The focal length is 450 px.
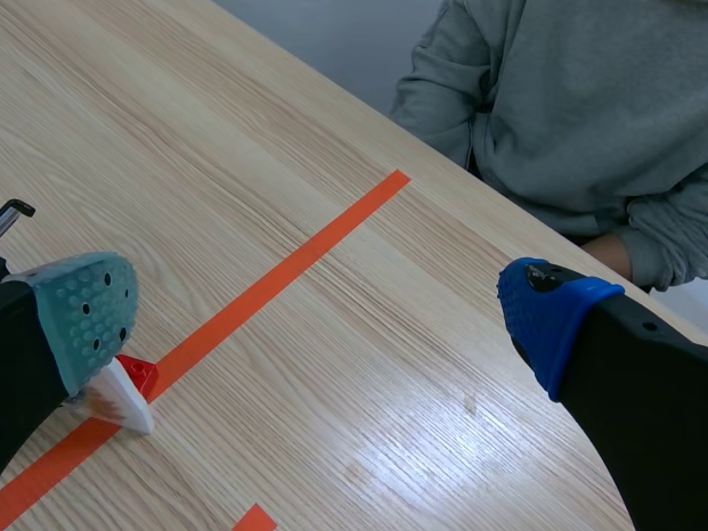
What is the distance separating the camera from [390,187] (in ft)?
1.516

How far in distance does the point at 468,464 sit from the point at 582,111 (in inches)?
17.52

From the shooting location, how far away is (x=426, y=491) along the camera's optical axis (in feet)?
1.002

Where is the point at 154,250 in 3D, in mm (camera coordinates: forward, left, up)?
(368, 165, 13)

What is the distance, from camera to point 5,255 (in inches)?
13.42

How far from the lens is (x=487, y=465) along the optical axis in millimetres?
323

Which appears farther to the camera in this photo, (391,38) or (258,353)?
(391,38)

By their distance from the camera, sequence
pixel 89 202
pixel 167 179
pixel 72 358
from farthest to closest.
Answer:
1. pixel 167 179
2. pixel 89 202
3. pixel 72 358

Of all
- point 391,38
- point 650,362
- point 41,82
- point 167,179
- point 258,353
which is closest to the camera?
point 650,362

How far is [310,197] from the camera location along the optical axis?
0.433 metres

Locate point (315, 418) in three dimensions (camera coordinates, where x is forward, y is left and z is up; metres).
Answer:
(0.318, 0.028, -0.109)

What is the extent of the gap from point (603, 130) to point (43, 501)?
0.636 m

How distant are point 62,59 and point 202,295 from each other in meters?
0.338

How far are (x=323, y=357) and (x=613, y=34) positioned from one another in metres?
0.456

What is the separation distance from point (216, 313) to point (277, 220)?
0.353 feet

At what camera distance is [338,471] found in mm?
302

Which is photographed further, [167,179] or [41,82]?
[41,82]

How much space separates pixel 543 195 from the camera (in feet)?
2.053

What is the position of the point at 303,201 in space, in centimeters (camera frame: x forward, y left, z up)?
(42.9, 4.8, 6.2)

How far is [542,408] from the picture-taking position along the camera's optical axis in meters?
0.357

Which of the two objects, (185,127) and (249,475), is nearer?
(249,475)

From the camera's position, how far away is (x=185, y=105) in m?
0.471

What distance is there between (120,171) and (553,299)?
0.416m
